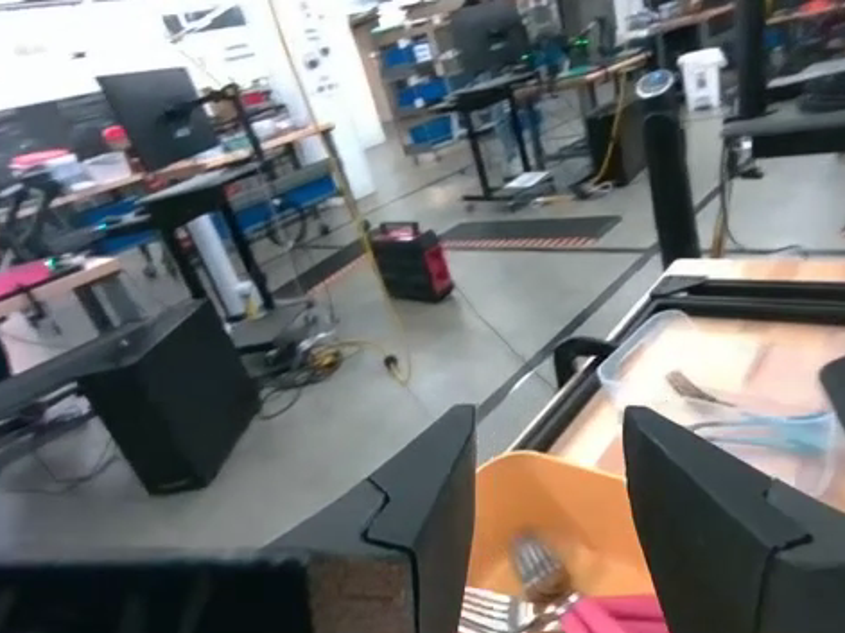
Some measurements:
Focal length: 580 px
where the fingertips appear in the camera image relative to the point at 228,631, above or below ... above
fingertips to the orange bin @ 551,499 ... 35.7 cm
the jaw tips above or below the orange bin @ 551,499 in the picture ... above
